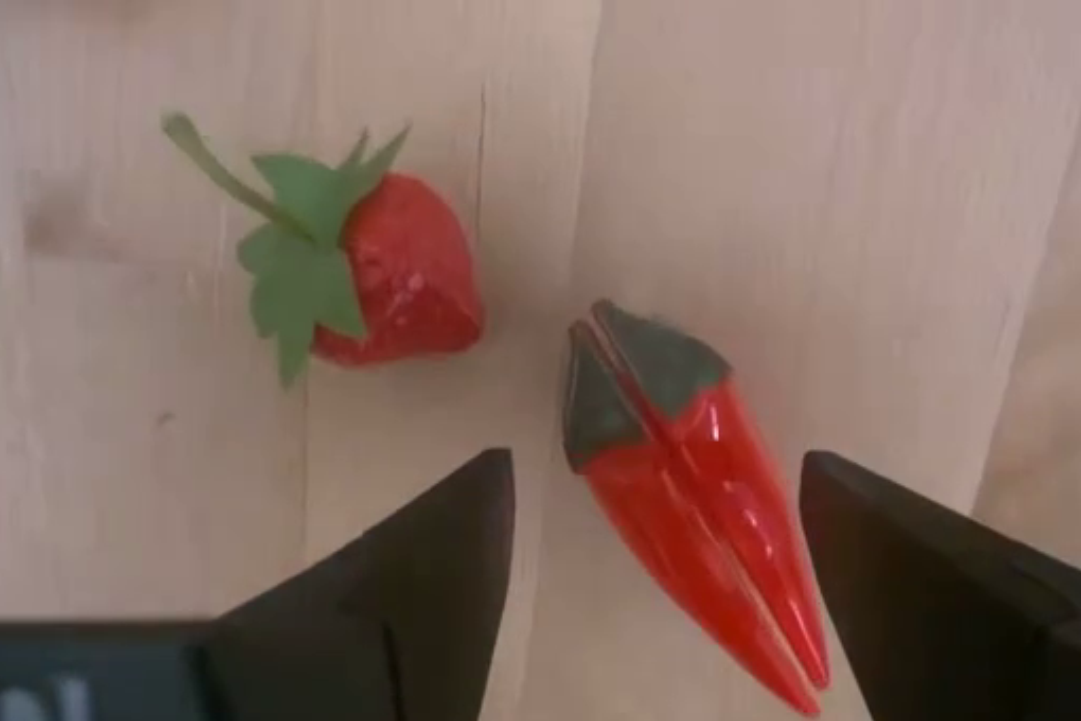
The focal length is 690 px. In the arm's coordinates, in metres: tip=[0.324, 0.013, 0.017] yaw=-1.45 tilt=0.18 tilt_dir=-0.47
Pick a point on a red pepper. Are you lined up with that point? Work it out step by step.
Red pepper: at (700, 510)
Where the gripper would land: (643, 494)
Error right in the picture ≈ 0.010 m
Error up in the picture ≈ -0.003 m
Picture right, in the arm's axes = (cos(yaw), sin(yaw)) = (cos(-1.45), sin(-1.45)) = (0.121, -0.993)
Picture up, in the arm's axes = (-sin(yaw), cos(yaw)) = (0.993, 0.121)
Move = error right · picture right + error up · picture up = 0.010 · (0.121, -0.993) + (-0.003) · (0.993, 0.121) = (-0.002, -0.010) m
New position = tip + move = (0.324, 0.013) + (-0.002, -0.010) = (0.322, 0.003) m
Length of the move = √((-0.002)² + (-0.010)²) = 0.010 m
Lined up (within 0.02 m)? 0.010 < 0.02, so yes
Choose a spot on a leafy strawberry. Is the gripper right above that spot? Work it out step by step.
Leafy strawberry: at (363, 270)
Where the gripper would land: (643, 494)
Error right in the picture ≈ -0.041 m
Error up in the picture ≈ 0.036 m
Picture right, in the arm's axes = (cos(yaw), sin(yaw)) = (cos(-1.45), sin(-1.45)) = (0.121, -0.993)
Picture up, in the arm's axes = (-sin(yaw), cos(yaw)) = (0.993, 0.121)
Move = error right · picture right + error up · picture up = -0.041 · (0.121, -0.993) + 0.036 · (0.993, 0.121) = (0.031, 0.045) m
New position = tip + move = (0.324, 0.013) + (0.031, 0.045) = (0.355, 0.058) m
Length of the move = √(0.031² + 0.045²) = 0.055 m
Lined up (within 0.02 m)? 0.055 ≥ 0.02, so no
